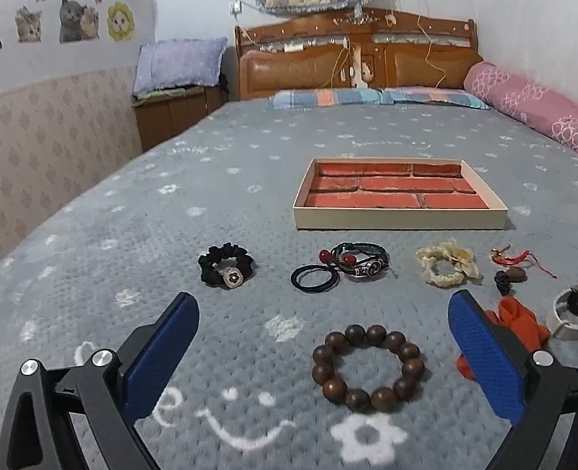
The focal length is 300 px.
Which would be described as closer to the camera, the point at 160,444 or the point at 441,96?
the point at 160,444

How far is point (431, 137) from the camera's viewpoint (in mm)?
888

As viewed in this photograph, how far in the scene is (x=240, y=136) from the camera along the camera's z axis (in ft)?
3.409

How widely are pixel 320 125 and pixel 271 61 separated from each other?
43.06 inches

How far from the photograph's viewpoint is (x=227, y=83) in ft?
6.574

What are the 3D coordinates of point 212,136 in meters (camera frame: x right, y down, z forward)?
(-0.294, -0.363, 1.077)

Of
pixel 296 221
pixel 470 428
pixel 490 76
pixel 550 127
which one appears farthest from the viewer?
pixel 490 76

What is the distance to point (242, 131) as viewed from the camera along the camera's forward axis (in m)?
1.110

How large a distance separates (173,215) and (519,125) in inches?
56.75

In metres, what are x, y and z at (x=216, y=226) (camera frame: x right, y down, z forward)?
(-0.117, -0.013, 0.478)

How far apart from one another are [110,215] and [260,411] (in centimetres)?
51.6

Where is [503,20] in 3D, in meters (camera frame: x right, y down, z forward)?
(1.343, -1.358, 1.201)

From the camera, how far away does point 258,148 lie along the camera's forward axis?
2.857 feet

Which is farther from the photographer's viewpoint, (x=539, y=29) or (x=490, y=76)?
(x=490, y=76)

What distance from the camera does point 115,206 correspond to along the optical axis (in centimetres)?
58.3

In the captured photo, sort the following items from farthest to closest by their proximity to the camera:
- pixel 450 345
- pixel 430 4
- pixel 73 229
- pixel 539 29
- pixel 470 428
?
pixel 430 4
pixel 539 29
pixel 73 229
pixel 450 345
pixel 470 428

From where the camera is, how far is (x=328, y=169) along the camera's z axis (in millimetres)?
637

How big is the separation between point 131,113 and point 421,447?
2319 millimetres

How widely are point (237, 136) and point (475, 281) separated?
3.060 feet

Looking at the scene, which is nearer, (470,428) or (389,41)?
(470,428)

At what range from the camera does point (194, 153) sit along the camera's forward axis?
89.8cm

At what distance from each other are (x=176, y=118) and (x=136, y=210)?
1569 mm

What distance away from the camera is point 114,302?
0.325 m
